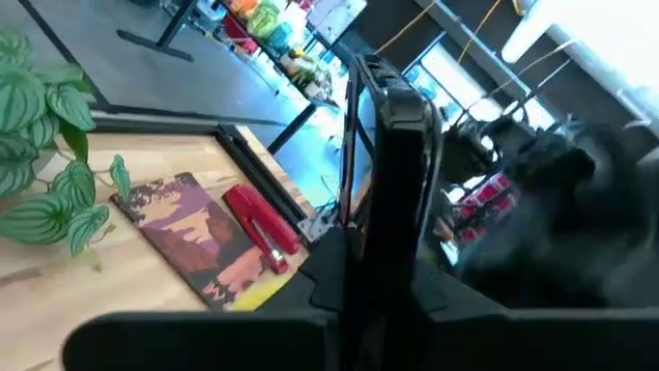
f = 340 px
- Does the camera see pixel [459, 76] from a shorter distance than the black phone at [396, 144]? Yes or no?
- no
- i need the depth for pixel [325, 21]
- approx. 4.54m
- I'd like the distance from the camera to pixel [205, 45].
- approx. 4.23m
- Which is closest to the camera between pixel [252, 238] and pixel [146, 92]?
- pixel [252, 238]
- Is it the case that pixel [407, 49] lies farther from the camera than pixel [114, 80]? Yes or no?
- yes
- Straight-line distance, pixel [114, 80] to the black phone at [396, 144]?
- approx. 2.79m
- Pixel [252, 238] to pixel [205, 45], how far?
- approx. 4.31m
